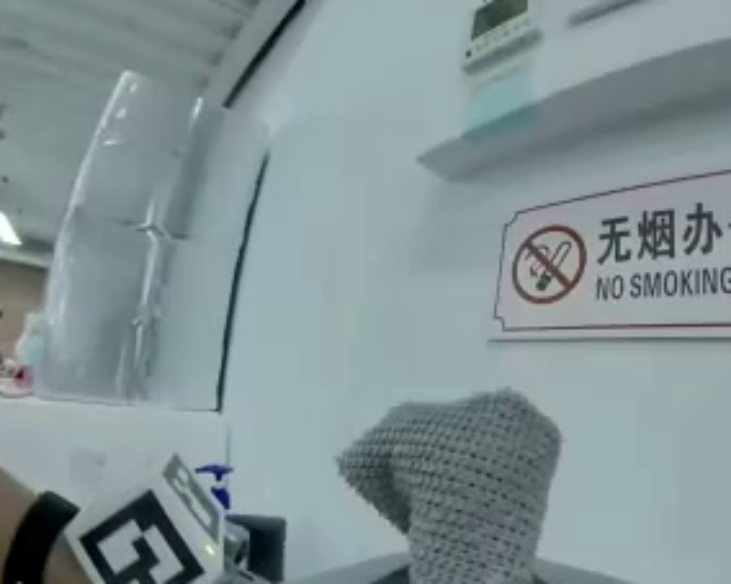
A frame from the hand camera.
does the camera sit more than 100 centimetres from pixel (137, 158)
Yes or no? No.
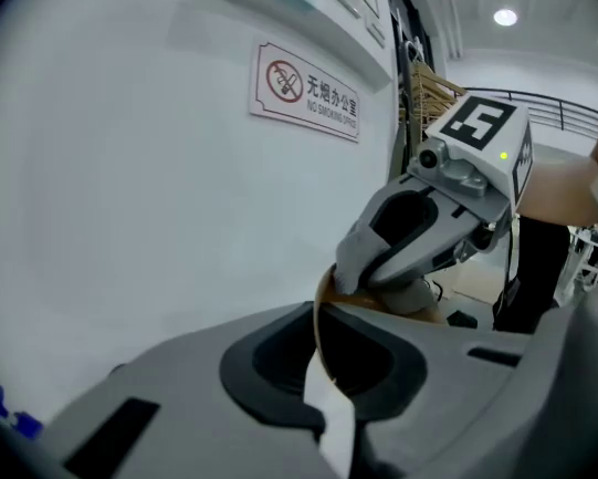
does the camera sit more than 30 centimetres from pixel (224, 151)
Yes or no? No.
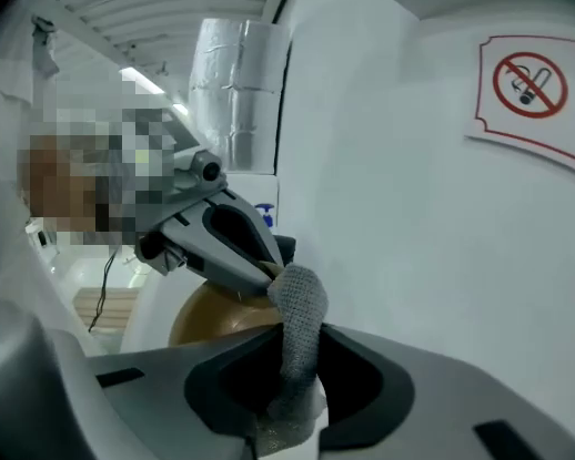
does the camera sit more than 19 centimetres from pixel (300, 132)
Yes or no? Yes.
